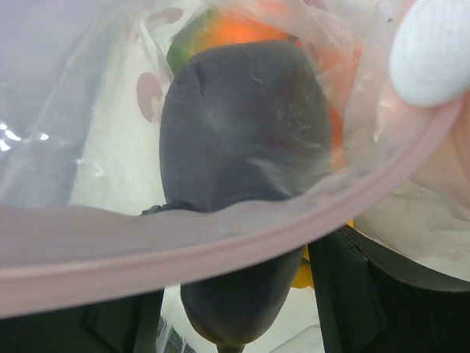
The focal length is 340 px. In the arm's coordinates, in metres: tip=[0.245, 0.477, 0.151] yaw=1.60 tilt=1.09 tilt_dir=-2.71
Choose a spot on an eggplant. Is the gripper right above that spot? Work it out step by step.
Eggplant: at (245, 135)
Spot straight below the gripper: (240, 214)
Error right in the image ≈ 0.024 m
Error up in the image ≈ 0.027 m
Image right, in the arm's axes = (cos(yaw), sin(yaw)) = (cos(1.60), sin(1.60)) = (-0.029, 1.000)
Image up, in the arm's axes = (-sin(yaw), cos(yaw)) = (-1.000, -0.029)
Move = error right · image right + error up · image up = 0.024 · (-0.029, 1.000) + 0.027 · (-1.000, -0.029) = (-0.028, 0.023) m
Target = tip + move = (0.245, 0.477) + (-0.028, 0.023) = (0.217, 0.500) m
Distance to move = √((-0.028)² + 0.023²) = 0.036 m
Lined up (within 0.02 m)? 0.036 ≥ 0.02, so no
